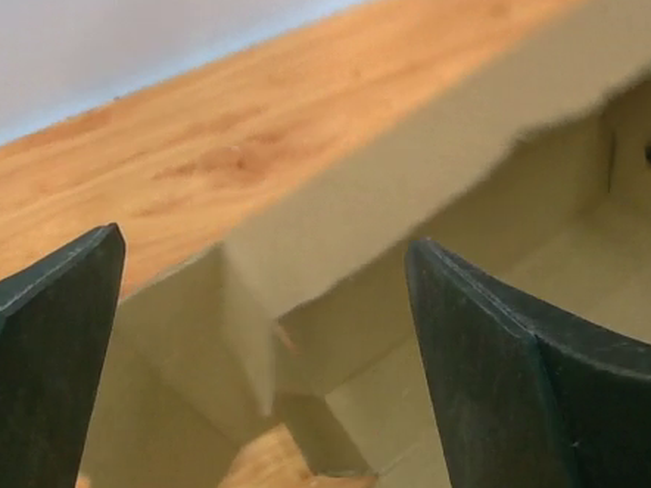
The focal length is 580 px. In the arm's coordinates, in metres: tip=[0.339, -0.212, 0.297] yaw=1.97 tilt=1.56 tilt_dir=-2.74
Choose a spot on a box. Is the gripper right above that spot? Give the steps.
Box: pixel (642, 74)
Going straight down, the gripper lands at: (382, 478)
Error right in the picture ≈ 0.151 m
Error up in the picture ≈ 0.120 m
Picture right, in the arm's axes = (cos(yaw), sin(yaw)) = (cos(1.97), sin(1.97)) = (-0.389, 0.921)
Picture up, in the arm's axes = (-sin(yaw), cos(yaw)) = (-0.921, -0.389)
Move = error right · picture right + error up · picture up = 0.151 · (-0.389, 0.921) + 0.120 · (-0.921, -0.389) = (-0.169, 0.092) m
New position = tip + move = (0.339, -0.212) + (-0.169, 0.092) = (0.170, -0.120) m
Length of the move = √((-0.169)² + 0.092²) = 0.192 m
Lined up (within 0.02 m)? 0.192 ≥ 0.02, so no
